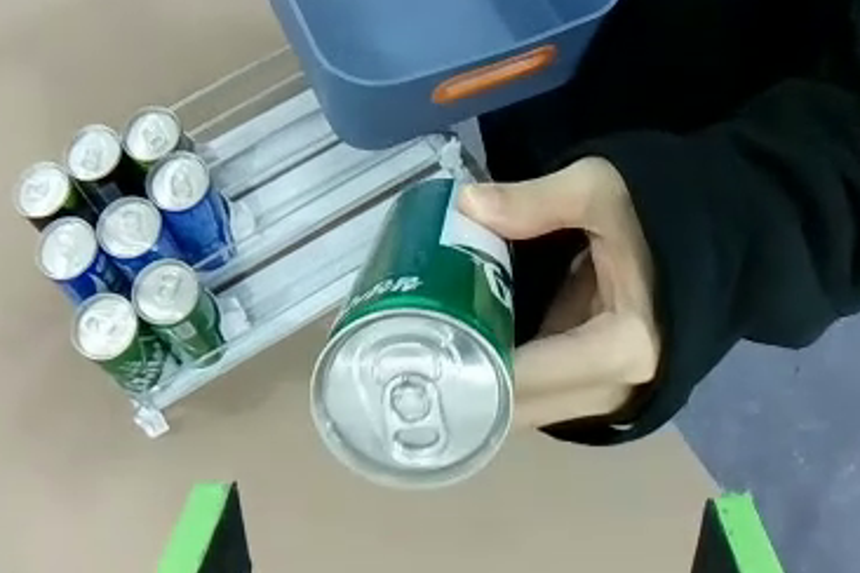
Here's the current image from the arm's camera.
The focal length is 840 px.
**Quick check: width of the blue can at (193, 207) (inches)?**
2.0 inches.

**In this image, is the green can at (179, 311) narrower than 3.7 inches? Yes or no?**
Yes.

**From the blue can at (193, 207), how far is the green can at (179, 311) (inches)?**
3.5 inches.

